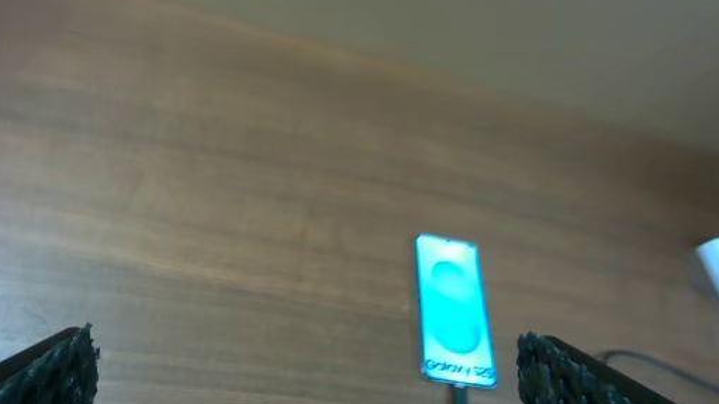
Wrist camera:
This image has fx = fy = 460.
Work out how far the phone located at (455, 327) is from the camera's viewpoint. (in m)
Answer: 0.422 m
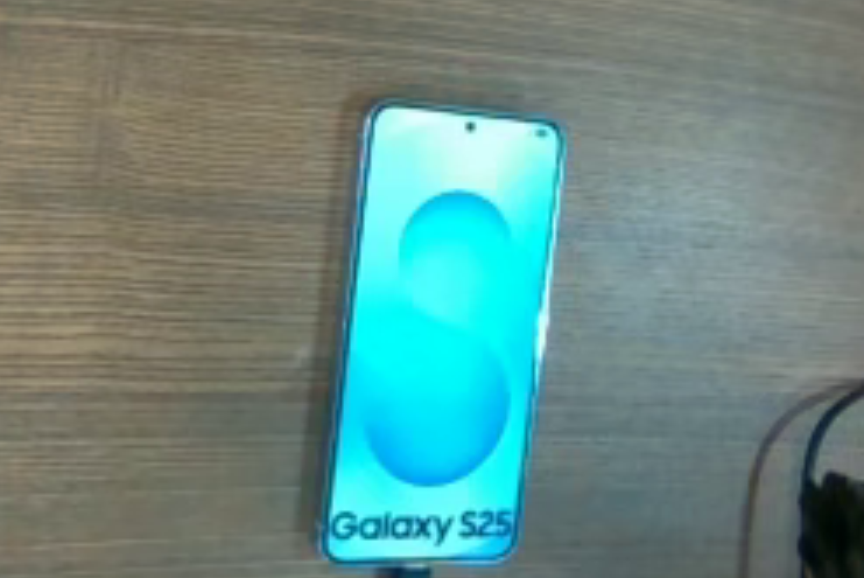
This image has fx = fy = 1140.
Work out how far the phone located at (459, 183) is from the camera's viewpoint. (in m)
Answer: 0.364 m
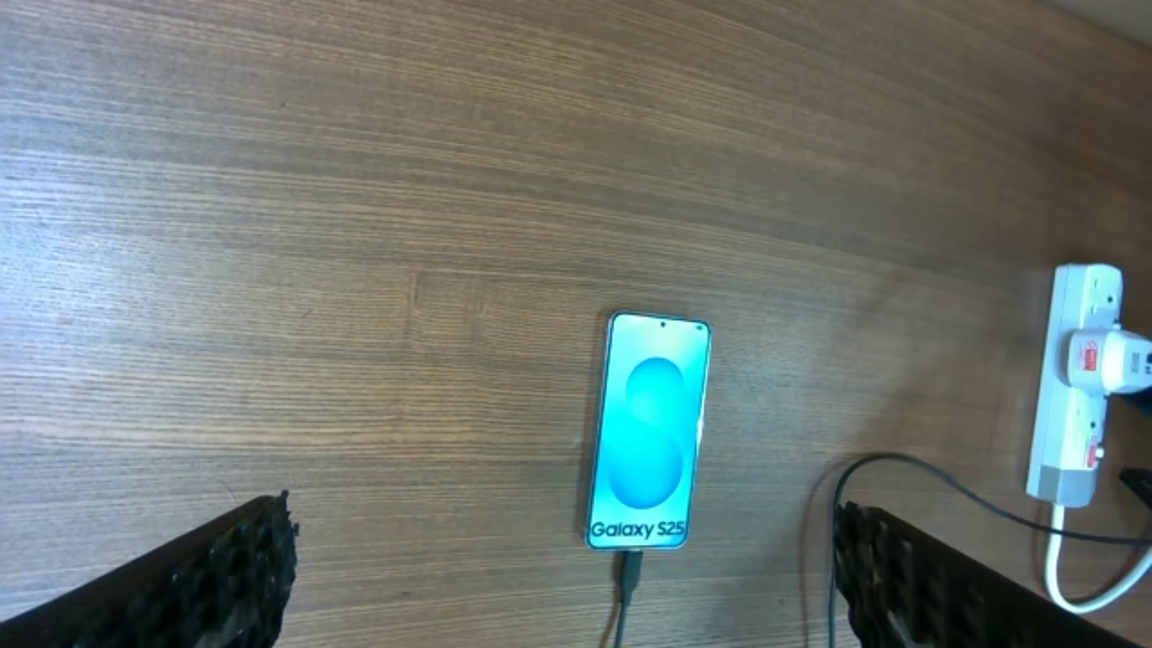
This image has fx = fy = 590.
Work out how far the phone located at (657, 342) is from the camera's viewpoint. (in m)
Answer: 0.364 m
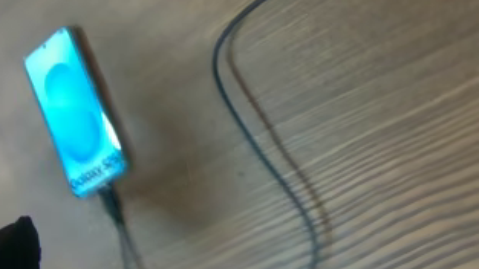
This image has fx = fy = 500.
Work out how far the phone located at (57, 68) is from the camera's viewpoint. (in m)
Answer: 0.457 m
